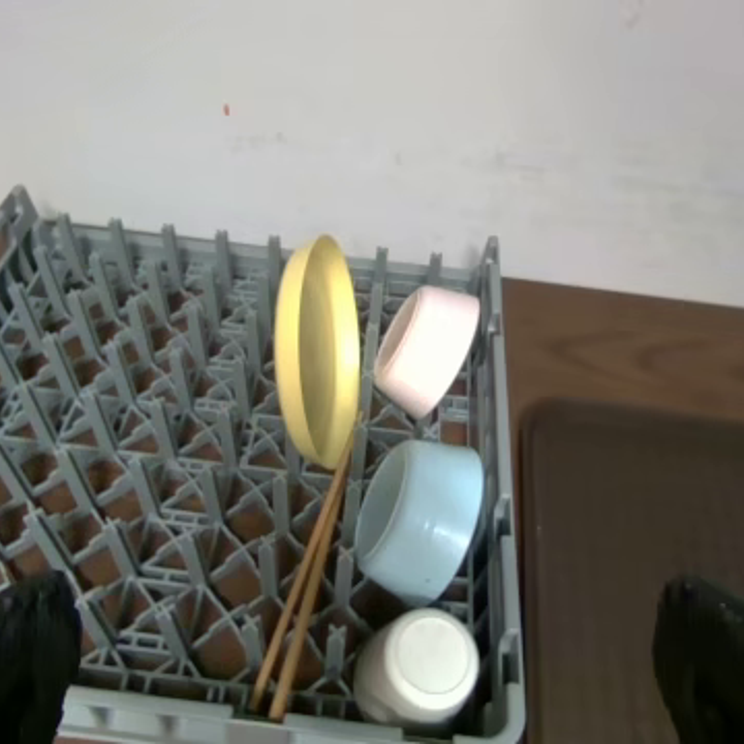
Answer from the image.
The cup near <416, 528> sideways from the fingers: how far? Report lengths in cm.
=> 3.6 centimeters to the right
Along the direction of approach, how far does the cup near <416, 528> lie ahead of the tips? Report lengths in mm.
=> approx. 267 millimeters
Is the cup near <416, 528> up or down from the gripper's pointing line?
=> down
